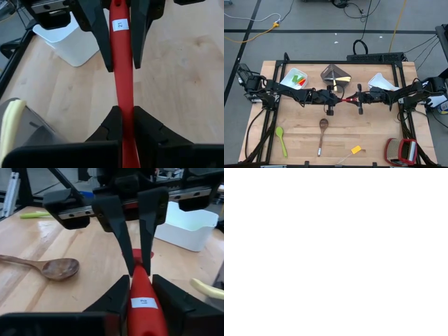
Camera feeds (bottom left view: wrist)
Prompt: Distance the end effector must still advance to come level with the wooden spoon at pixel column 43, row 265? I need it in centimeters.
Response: About 17.2 centimeters.

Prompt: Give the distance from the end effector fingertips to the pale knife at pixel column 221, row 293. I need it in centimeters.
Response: About 16.1 centimeters.

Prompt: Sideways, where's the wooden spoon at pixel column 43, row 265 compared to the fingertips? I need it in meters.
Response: Left by 0.168 meters.

